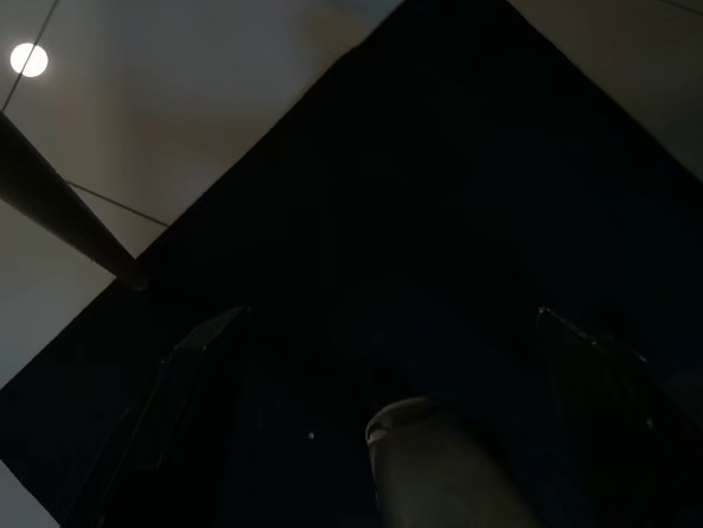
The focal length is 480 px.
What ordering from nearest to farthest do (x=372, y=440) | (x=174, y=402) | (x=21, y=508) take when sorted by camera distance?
(x=174, y=402)
(x=372, y=440)
(x=21, y=508)

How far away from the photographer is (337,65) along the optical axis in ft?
2.47

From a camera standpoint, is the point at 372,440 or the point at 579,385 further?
the point at 372,440

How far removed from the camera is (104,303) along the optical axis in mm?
718

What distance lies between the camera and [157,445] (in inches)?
2.65

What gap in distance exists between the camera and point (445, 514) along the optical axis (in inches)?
6.83

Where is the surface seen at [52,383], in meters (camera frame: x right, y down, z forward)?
(-0.431, 0.172, 0.706)

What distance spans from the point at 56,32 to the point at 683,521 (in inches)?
38.13

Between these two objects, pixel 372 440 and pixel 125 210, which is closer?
pixel 372 440

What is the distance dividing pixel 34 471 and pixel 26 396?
106 millimetres

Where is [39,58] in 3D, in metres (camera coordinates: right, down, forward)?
(-0.489, -0.322, 0.773)

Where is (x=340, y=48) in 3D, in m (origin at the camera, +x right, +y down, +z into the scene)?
(-0.017, -0.335, 0.757)

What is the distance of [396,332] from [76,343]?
46.5 centimetres

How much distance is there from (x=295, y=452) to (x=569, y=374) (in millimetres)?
651

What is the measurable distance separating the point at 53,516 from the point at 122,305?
1.003 ft

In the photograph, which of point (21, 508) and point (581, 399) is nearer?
point (581, 399)

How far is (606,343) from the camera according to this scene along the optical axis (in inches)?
3.40

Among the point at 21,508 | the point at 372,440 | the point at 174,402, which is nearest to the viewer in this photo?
the point at 174,402

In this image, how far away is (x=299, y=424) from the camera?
27.26 inches

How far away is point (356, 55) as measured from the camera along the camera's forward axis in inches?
29.65

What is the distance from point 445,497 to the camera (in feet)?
0.61

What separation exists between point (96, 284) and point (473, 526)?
699 millimetres

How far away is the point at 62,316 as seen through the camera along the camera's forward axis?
2.356 feet
